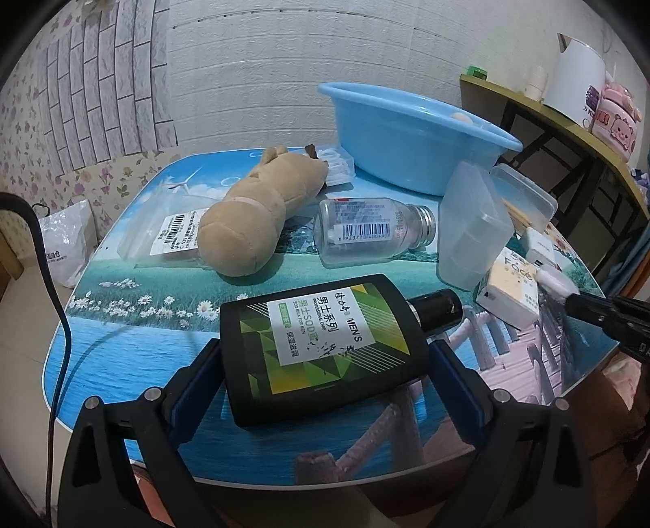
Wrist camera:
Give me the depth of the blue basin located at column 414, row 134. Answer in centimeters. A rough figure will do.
19

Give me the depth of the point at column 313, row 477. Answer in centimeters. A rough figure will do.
8

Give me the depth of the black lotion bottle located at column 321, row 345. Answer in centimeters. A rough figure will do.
10

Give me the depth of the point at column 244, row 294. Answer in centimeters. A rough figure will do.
14

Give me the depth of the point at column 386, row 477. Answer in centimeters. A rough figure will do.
8

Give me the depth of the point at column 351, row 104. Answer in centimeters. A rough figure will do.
19

